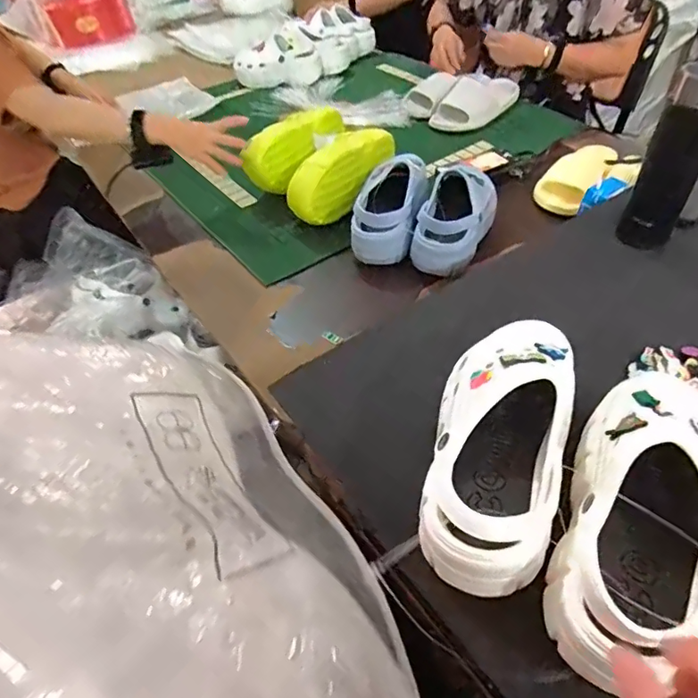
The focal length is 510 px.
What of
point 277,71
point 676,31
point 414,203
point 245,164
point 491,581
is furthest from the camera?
point 676,31

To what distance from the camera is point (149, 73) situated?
56.98 inches

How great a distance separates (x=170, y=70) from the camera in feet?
4.75

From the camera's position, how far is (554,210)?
95.5 cm

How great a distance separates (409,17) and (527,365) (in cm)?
175.6

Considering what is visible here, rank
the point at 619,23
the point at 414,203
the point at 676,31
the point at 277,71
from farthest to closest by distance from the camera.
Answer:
the point at 676,31
the point at 277,71
the point at 619,23
the point at 414,203

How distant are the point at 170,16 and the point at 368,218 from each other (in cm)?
151.7

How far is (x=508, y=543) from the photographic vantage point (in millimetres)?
354

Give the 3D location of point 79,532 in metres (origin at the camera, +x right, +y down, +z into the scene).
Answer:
(-0.115, 0.078, 0.219)

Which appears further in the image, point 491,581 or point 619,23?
point 619,23

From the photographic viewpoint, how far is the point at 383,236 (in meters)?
0.81

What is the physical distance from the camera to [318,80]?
52.97 inches

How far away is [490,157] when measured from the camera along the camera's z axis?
3.370 feet

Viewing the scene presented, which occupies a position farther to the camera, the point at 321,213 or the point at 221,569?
the point at 321,213

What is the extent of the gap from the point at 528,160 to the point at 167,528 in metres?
1.00

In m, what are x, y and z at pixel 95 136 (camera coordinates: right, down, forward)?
(-0.514, -0.433, 1.042)

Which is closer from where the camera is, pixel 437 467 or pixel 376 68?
pixel 437 467

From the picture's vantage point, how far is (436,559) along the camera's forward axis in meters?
0.38

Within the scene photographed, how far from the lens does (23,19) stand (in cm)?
161.1

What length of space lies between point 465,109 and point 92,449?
1158 millimetres

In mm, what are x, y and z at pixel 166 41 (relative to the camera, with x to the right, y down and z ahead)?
(-613, -1033, 1721)

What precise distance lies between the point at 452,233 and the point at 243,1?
1.51m

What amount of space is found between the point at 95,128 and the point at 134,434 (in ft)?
3.22
